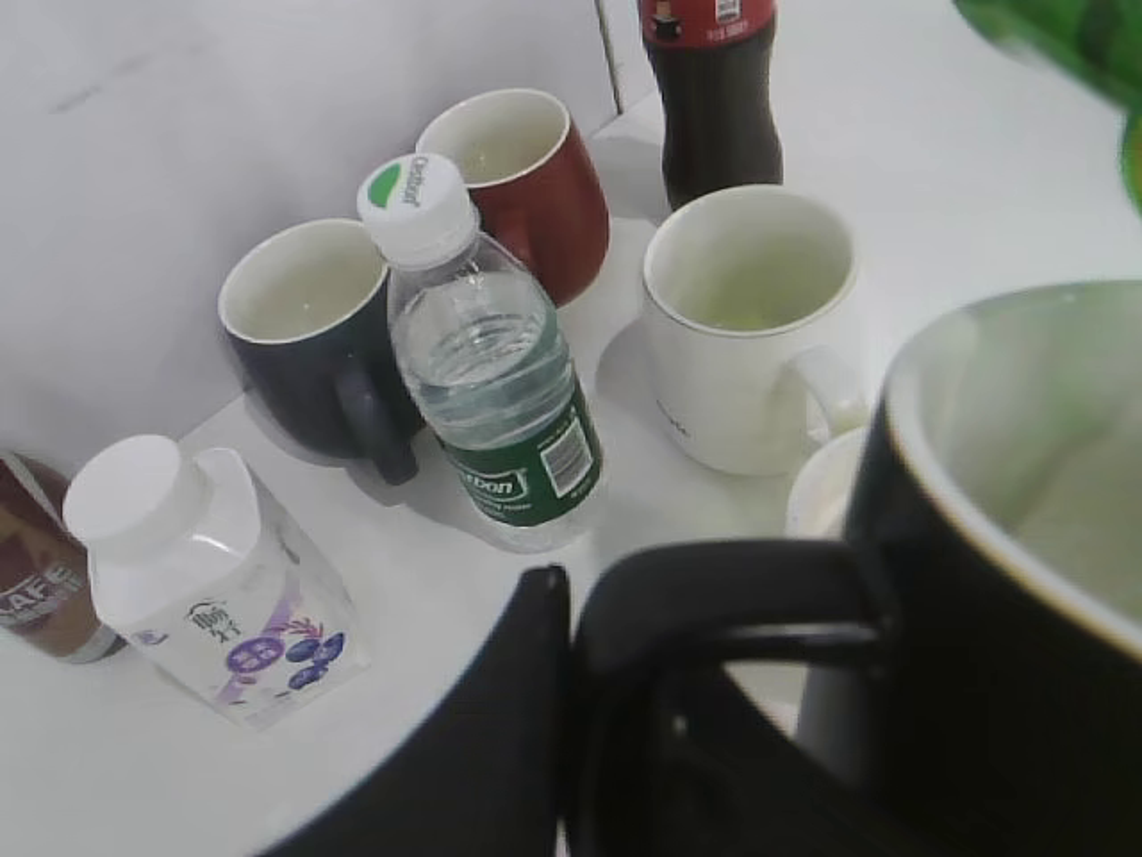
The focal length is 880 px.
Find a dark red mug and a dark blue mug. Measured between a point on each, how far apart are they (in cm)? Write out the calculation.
Dark red mug: at (520, 179), depth: about 39.9 cm
Dark blue mug: at (313, 341), depth: about 35.6 cm
Offset in the image plane: about 11.2 cm
Depth offset = 39.9 - 35.6 = 4.3 cm
Distance = sqrt(offset in the image plane^2 + depth offset^2) = sqrt(11.2^2 + 4.3^2) = 12.0 cm
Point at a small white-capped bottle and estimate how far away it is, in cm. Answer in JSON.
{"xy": [198, 572], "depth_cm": 28.0}
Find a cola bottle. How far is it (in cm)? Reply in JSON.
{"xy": [714, 91], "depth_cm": 40.0}
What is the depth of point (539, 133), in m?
0.438
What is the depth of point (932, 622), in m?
0.084
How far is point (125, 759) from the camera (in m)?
0.349
